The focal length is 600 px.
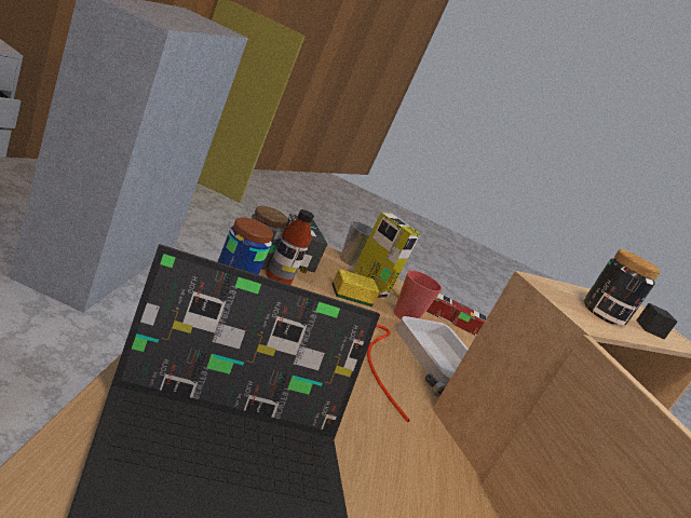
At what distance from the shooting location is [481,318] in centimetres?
138.2

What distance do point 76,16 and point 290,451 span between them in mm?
1755

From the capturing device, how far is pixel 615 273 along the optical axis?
86.8 cm

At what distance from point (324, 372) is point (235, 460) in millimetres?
163

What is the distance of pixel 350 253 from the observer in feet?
4.70

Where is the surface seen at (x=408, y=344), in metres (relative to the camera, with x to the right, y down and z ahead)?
(0.126, 0.171, 1.189)

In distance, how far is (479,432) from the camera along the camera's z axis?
36.34 inches

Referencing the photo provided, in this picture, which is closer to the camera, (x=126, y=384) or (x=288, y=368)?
(x=126, y=384)

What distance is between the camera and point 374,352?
43.81 inches

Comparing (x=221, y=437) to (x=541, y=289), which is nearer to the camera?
(x=221, y=437)

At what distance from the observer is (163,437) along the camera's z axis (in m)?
0.70

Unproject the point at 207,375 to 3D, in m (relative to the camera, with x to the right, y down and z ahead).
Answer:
(-0.176, 0.148, 0.763)

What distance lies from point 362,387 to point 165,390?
350mm

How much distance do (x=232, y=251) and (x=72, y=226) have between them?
135.5cm

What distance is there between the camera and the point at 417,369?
1.12 metres

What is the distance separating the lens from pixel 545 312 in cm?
85.9

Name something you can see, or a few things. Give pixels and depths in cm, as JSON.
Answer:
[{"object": "bottle", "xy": [290, 248], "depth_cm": 116.7}, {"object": "tray", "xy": [436, 343], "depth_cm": 125.2}, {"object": "jar", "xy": [621, 287], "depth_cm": 86.3}]

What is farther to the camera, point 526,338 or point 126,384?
point 526,338
